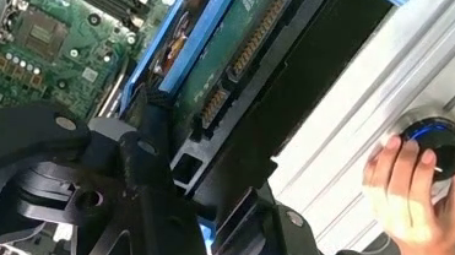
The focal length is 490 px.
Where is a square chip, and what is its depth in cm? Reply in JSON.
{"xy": [43, 34], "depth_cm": 45.9}
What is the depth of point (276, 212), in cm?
12.9
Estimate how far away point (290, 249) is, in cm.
11.2
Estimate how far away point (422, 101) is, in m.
0.50
